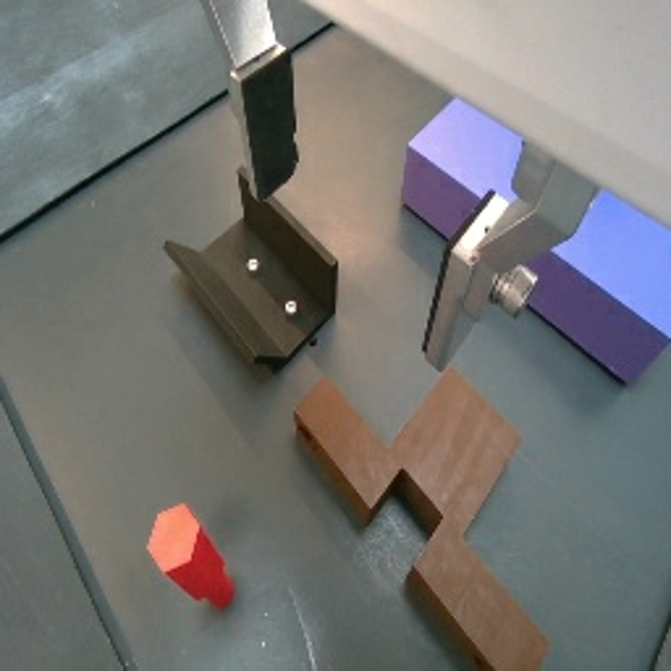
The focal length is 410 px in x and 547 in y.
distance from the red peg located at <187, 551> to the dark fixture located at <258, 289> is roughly 20.6cm
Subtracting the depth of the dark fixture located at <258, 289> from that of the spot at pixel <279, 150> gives -19.7cm.
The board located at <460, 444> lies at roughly 27.1cm from the camera.
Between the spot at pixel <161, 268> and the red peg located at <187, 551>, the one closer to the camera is the red peg located at <187, 551>.
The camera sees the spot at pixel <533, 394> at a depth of 32.1cm.
